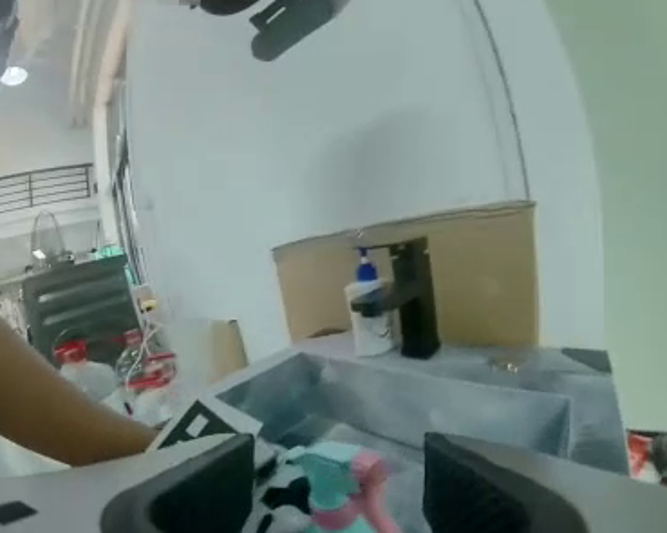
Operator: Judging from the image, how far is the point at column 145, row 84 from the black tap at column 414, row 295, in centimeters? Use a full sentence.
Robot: The segment joining the point at column 145, row 84 and the black tap at column 414, row 295 has a length of 198.6cm.
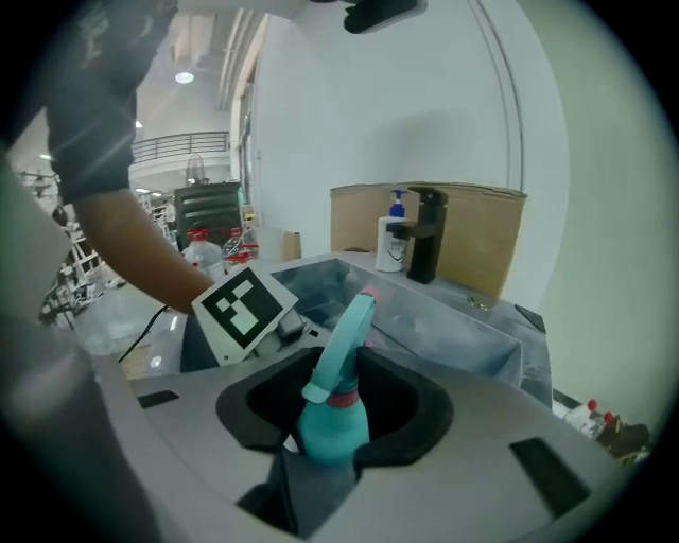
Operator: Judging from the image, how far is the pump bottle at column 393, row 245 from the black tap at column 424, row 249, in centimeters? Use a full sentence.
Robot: The segment joining the pump bottle at column 393, row 245 and the black tap at column 424, row 249 has a length of 6.8cm.
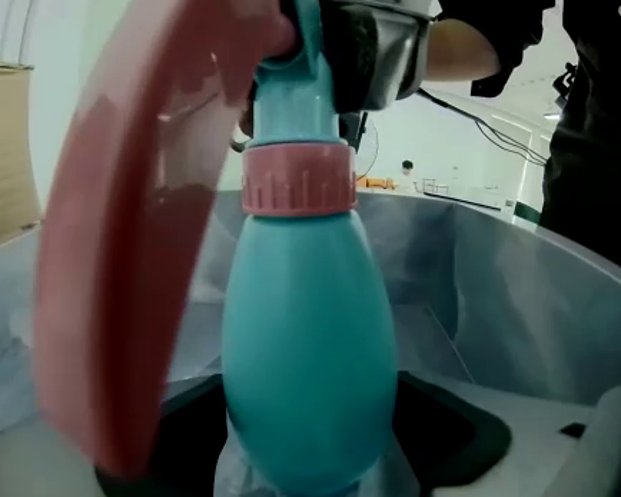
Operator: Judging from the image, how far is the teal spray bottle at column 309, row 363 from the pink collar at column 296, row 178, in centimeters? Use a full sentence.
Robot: The segment joining the teal spray bottle at column 309, row 363 and the pink collar at column 296, row 178 has a length of 4.6cm.
